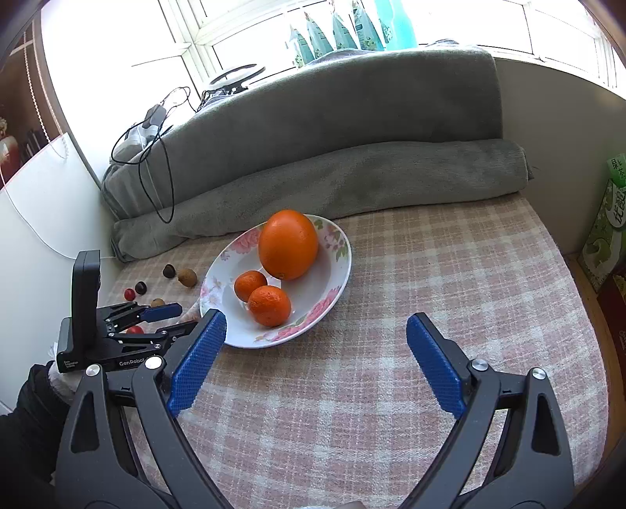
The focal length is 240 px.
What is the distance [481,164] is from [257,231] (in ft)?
1.01

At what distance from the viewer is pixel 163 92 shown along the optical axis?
0.66 metres

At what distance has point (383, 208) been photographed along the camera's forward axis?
1.021 ft

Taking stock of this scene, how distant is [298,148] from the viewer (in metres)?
0.32

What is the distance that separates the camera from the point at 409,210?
0.30 meters

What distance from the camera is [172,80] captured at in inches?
27.64

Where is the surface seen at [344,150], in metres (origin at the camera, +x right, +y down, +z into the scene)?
(0.039, -0.128, 0.302)

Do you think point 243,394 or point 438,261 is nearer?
point 243,394

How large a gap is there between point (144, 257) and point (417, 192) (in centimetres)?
54.9

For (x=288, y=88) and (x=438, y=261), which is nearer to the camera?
(x=438, y=261)

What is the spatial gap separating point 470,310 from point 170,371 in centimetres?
22.2

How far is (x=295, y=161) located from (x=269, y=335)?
245mm

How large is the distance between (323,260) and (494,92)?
1.034 feet

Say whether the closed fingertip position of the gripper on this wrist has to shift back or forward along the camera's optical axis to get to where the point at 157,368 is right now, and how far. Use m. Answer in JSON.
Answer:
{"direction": "back", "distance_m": 0.066}

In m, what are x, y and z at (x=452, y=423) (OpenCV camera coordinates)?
(0.099, 0.127, 0.118)

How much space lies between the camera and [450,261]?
8.80 inches

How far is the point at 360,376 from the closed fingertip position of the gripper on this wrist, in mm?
89

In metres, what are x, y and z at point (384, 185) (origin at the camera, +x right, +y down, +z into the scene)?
(0.089, -0.079, 0.294)

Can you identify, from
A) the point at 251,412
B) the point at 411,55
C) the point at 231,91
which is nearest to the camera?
the point at 251,412

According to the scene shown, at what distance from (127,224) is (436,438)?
66.9cm

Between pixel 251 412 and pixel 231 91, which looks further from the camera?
pixel 231 91

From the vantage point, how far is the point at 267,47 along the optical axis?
780 mm

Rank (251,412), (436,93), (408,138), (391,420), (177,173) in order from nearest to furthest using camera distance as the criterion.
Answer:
(391,420) < (251,412) < (436,93) < (408,138) < (177,173)

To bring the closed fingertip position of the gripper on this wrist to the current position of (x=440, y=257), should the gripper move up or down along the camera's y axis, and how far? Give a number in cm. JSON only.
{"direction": "up", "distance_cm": 2.6}

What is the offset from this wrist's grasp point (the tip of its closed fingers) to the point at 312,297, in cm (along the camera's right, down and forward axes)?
(-0.3, 1.3, 10.5)

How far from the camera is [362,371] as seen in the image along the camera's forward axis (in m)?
0.18

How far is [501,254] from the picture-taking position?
0.661 feet
